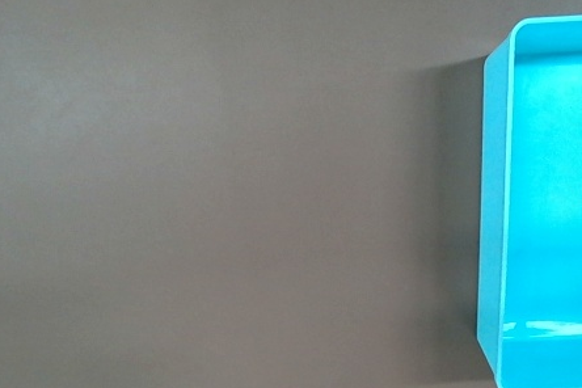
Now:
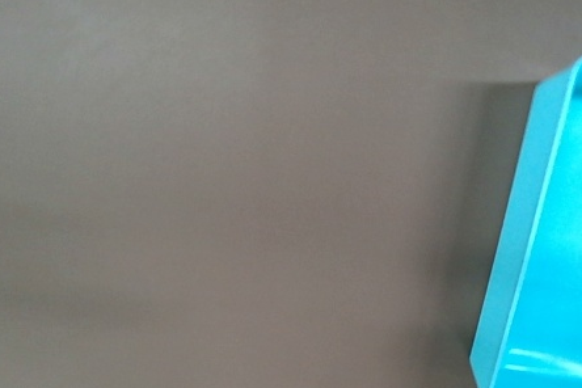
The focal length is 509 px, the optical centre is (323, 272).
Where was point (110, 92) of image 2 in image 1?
[82, 148]
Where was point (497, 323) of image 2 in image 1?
[493, 295]
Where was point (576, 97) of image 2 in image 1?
[523, 64]
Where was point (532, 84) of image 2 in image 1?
[481, 60]
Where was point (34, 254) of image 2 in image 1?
[39, 316]
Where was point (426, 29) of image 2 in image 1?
[367, 28]
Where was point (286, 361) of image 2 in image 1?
[298, 373]
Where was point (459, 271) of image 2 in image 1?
[448, 254]
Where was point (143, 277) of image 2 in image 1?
[145, 317]
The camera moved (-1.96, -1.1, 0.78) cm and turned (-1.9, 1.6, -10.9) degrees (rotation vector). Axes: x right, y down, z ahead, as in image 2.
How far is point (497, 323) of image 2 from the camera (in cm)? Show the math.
Same point in image 1: (493, 295)
Lens distortion: small
Corrected for the turn = (493, 295) rotated by (1.9, -1.6, 10.9) degrees = (471, 308)
Disparity in x = 471 - 497 = -26 px
Pixels from centre = 471 - 323 = 148 px
Depth = (focal length * move right - pixels from centre * move ahead) / disparity = (509 * (-1.96) - 148 * 0.78) / (-26) = (-997.64 - 115.44) / (-26) = -1113.08 / (-26) = 42.8 cm
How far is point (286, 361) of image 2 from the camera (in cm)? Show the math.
Same point in image 1: (298, 373)
Lens distortion: small
Corrected for the turn = (298, 373) rotated by (1.9, -1.6, 10.9) degrees = (267, 348)
Disparity in x = 267 - 286 = -19 px
Pixels from centre = 267 - 323 = -56 px
Depth = (focal length * move right - pixels from centre * move ahead) / disparity = (509 * (-1.96) - (-56) * 0.78) / (-19) = (-997.64 - (-43.68)) / (-19) = -953.96 / (-19) = 50.2 cm
